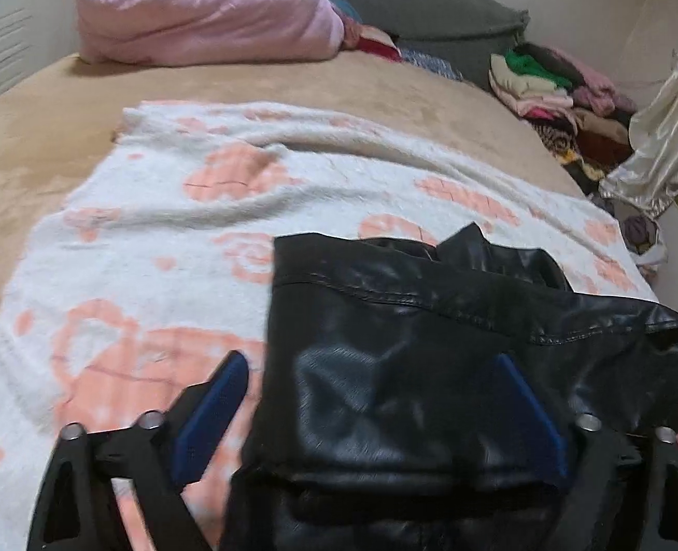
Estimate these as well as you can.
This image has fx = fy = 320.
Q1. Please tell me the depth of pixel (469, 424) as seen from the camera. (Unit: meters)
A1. Roughly 0.159m

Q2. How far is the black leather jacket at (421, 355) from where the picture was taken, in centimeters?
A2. Roughly 18.7cm

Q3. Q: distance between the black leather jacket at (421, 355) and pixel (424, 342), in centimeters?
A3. Roughly 0.9cm

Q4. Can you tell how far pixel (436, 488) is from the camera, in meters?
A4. Roughly 0.136m

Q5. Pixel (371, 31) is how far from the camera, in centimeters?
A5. Roughly 125.7cm

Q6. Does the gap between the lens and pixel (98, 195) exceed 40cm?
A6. Nope

